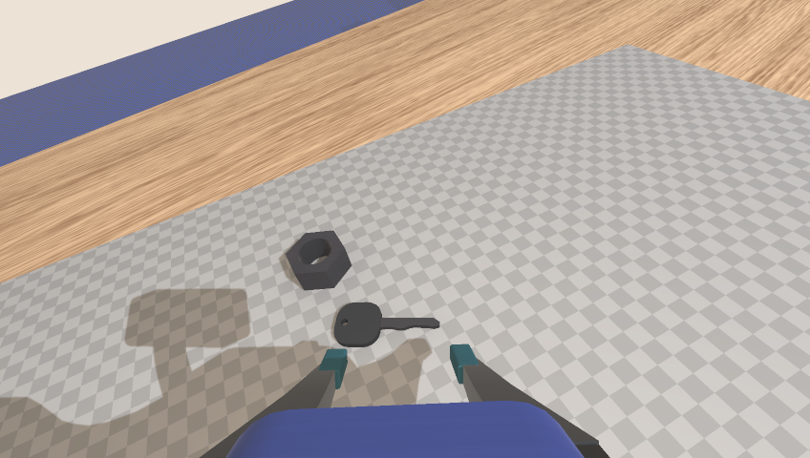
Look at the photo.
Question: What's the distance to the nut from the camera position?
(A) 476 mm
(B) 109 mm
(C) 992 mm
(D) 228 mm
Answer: D

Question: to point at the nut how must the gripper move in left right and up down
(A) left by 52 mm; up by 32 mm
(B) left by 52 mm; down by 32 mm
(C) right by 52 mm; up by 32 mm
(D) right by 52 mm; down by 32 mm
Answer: A

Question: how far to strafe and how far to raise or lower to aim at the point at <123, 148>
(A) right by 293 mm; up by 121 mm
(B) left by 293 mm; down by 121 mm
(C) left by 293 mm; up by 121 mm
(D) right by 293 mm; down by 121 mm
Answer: C

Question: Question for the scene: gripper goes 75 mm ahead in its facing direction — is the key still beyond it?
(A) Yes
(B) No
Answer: B

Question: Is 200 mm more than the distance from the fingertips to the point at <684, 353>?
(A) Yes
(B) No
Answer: A

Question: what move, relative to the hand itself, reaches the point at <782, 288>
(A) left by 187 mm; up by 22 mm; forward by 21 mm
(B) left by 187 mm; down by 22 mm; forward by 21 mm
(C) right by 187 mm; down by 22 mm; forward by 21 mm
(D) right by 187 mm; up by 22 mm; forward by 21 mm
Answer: D

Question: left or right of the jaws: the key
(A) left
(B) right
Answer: A

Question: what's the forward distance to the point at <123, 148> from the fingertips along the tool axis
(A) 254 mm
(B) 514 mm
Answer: A

